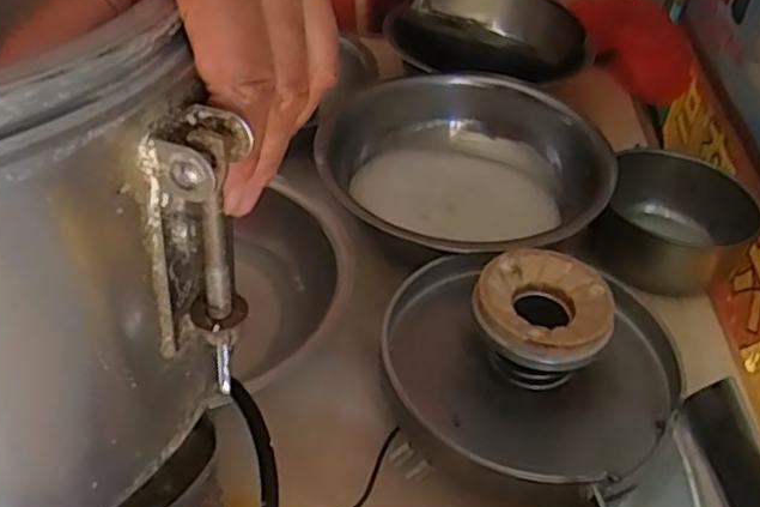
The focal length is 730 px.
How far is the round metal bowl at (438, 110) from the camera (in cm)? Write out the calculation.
Endpoints: (319, 175), (610, 145)
Actual size ~ 32.9 cm
Apparent size = sqrt((610 - 319)**2 + (175 - 145)**2) = 293 px
Distance from the camera = focal length * actual size / apparent size = 730 * 32.9 / 293 = 82.0 cm
